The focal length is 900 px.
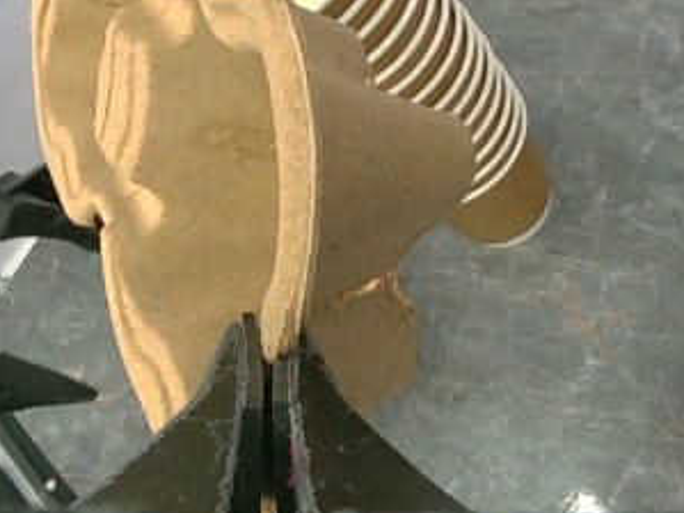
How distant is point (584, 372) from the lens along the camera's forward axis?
512 mm

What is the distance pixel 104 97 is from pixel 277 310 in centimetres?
10.3

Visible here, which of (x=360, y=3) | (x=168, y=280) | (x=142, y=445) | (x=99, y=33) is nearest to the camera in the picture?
(x=168, y=280)

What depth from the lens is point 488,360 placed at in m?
0.543

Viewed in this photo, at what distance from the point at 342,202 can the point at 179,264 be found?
0.286 ft

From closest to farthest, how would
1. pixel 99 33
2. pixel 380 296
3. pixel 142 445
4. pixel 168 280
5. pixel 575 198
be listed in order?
pixel 380 296, pixel 168 280, pixel 99 33, pixel 575 198, pixel 142 445

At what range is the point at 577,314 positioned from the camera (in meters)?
0.527

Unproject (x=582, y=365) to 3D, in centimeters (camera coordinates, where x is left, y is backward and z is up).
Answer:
(-13.4, -51.4, -6.1)

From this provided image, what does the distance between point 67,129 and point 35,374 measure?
27.0 centimetres

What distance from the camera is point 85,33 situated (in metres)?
0.272

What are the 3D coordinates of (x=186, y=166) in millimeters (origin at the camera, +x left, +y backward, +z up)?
(35, -200, 20)

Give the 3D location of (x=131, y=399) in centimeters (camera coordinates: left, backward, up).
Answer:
(15.9, -67.1, -10.8)

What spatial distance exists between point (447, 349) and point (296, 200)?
1.468 feet

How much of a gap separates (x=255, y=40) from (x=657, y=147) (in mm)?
455

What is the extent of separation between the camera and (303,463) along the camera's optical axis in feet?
0.292

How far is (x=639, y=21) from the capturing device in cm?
58.0

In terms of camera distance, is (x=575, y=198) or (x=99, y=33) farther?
(x=575, y=198)

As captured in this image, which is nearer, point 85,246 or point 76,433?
point 85,246

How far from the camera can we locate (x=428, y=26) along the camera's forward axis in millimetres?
387

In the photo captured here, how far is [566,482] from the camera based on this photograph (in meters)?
0.495

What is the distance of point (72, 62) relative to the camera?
0.275m

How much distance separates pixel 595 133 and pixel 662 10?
0.093 meters

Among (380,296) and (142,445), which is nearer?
(380,296)
